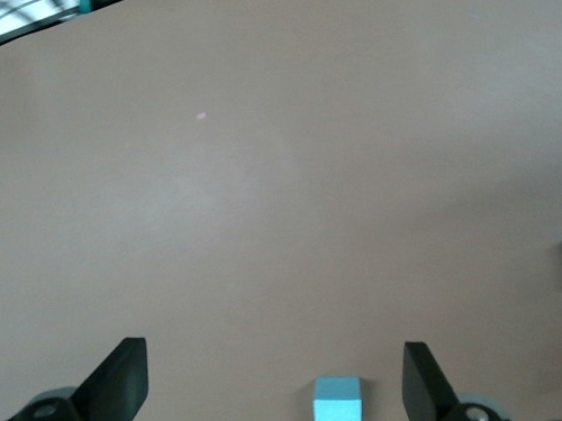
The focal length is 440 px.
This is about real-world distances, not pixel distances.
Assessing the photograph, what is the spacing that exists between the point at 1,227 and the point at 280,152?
423 mm

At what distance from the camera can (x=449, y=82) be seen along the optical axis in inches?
21.82

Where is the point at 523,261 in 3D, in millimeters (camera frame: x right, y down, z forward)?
(323, 68, 564)

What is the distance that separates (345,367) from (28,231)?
1.622 ft

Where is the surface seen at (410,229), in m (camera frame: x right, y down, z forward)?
(0.175, 0.026, 0.578)

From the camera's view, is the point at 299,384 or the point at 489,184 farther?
the point at 299,384

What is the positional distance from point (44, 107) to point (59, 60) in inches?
2.73

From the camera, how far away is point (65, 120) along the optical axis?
624mm

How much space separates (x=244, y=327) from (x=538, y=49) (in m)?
0.540

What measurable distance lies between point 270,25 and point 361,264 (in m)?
0.344

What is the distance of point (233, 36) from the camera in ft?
1.916

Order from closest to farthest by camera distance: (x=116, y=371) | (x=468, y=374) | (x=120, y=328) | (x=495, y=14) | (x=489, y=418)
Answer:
(x=489, y=418), (x=116, y=371), (x=495, y=14), (x=468, y=374), (x=120, y=328)

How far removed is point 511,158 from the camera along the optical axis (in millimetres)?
554

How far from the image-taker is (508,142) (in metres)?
0.552

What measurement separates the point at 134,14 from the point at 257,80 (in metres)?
0.195

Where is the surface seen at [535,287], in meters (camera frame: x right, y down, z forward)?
(0.341, 0.104, 0.566)

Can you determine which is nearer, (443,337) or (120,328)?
(443,337)

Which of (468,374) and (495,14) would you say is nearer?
(495,14)

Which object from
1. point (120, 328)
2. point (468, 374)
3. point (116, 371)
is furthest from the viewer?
point (120, 328)

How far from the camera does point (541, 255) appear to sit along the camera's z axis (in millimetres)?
561

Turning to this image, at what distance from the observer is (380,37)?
1.836 ft

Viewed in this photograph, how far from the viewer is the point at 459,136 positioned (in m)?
0.559

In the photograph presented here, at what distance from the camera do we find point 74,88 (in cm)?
61.8
